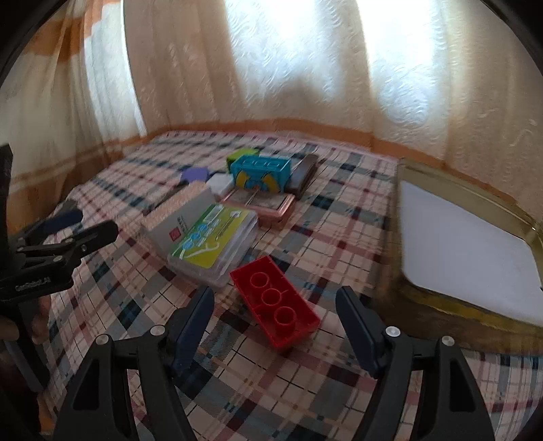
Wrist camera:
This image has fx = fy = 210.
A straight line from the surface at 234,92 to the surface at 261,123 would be 10.0 cm long.
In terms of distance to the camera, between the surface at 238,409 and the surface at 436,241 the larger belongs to the surface at 436,241.
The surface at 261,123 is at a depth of 41.5 cm.
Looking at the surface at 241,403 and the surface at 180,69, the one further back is the surface at 180,69.
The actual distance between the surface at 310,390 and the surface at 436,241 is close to 18.5 cm.
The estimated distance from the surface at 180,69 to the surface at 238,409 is 65.4 cm.
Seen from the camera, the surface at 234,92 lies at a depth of 38.1 cm.
